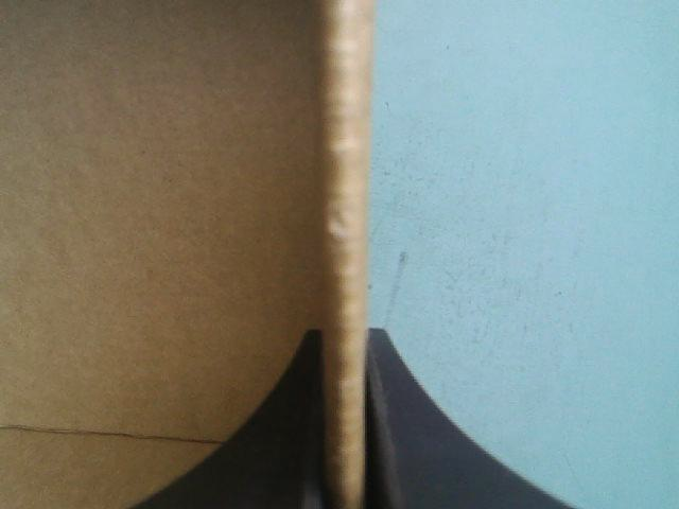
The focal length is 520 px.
Q: The spot at pixel (392, 214) — depth, in millimeters?
A: 443 millimetres
Q: Depth reading at the spot at pixel (595, 466), in millimeters?
A: 397 millimetres
Q: The spot at pixel (553, 173) or the spot at pixel (257, 475), which one's closer?
A: The spot at pixel (257, 475)
Q: Work out how far the spot at pixel (453, 397) is from the camera's viewpoint. Use millimeters.
A: 402 millimetres
